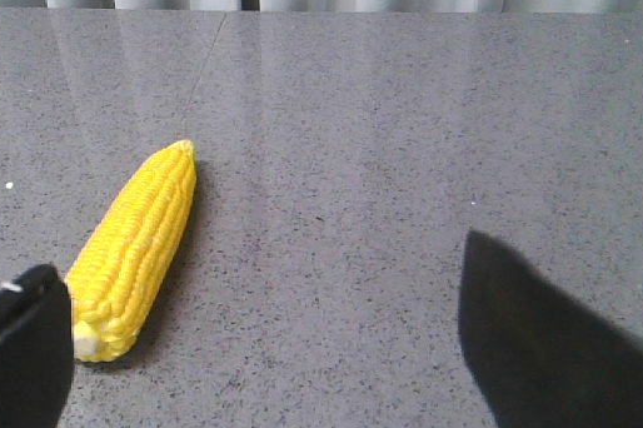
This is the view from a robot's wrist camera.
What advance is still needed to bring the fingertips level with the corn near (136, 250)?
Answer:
Close to 19.2 cm.
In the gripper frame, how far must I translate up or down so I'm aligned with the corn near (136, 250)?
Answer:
Move 10.5 cm down.
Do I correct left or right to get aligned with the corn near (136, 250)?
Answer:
For the corn near (136, 250), it's left.
